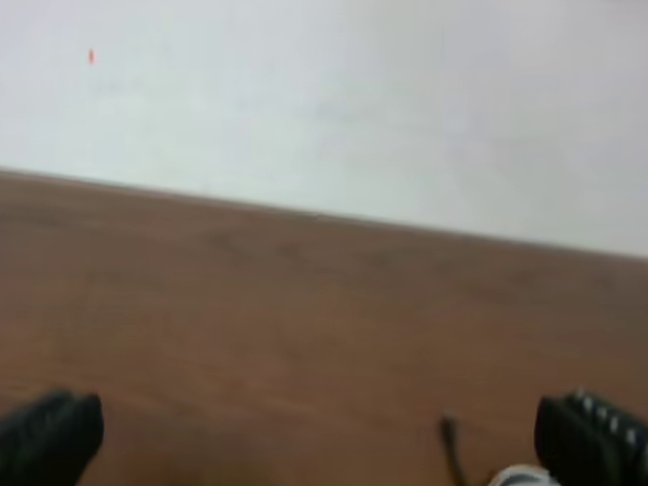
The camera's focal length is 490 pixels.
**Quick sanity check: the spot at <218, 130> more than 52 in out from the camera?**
No.

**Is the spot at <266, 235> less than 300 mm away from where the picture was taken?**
No.

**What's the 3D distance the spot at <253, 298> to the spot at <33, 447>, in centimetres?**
44 cm.

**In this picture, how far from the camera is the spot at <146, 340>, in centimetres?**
43 cm.

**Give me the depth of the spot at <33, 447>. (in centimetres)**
8 cm.

